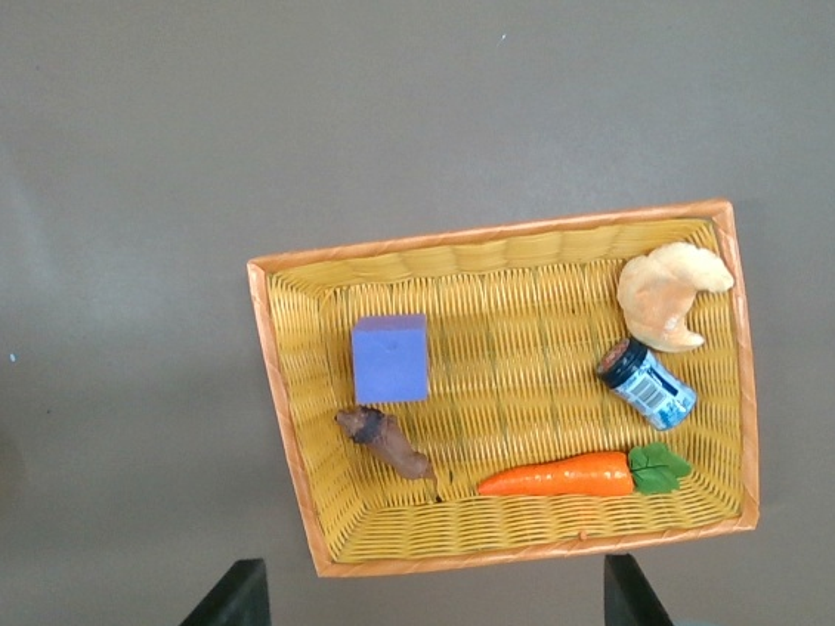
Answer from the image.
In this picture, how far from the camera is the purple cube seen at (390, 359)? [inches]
About 18.6 inches

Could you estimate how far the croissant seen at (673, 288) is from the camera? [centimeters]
About 46.4 centimeters

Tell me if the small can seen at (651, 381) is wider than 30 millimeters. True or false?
True

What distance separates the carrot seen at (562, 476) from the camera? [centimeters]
About 52.5 centimeters

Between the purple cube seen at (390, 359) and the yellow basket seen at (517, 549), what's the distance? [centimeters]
About 20.0 centimeters

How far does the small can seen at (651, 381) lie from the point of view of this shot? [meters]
About 0.487 meters

